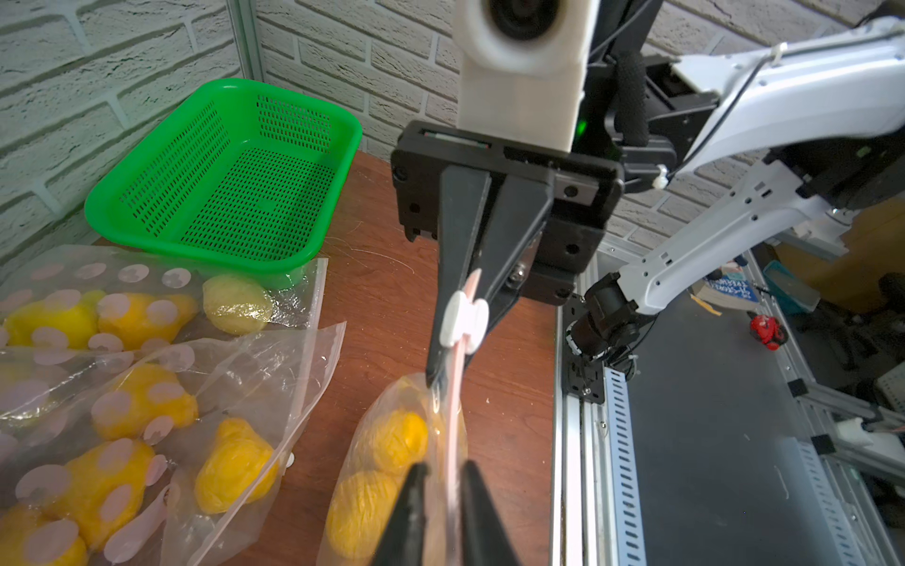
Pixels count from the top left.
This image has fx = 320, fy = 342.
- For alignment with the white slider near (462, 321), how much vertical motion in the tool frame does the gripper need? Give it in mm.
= up by 35
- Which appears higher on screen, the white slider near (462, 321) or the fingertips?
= the white slider near (462, 321)
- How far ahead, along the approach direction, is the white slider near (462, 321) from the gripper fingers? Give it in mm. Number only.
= 23
